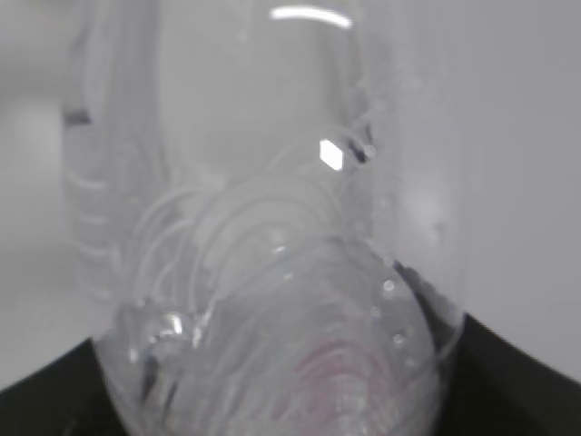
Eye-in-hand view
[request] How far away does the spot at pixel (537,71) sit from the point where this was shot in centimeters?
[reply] 30.3 centimetres or so.
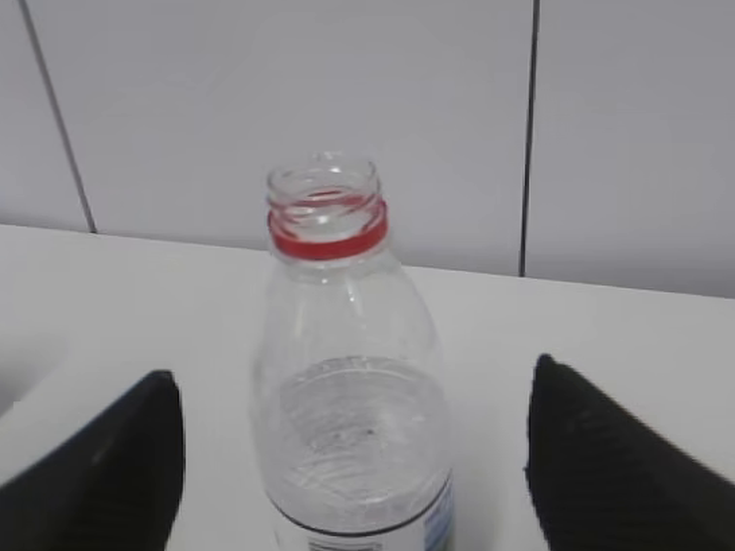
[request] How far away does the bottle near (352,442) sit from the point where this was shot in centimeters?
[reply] 18.3 centimetres or so.
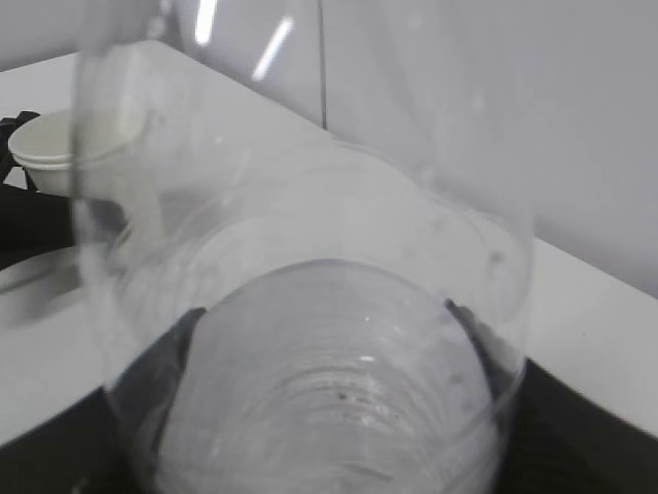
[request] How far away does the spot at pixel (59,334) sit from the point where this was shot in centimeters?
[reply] 29.2 centimetres or so.
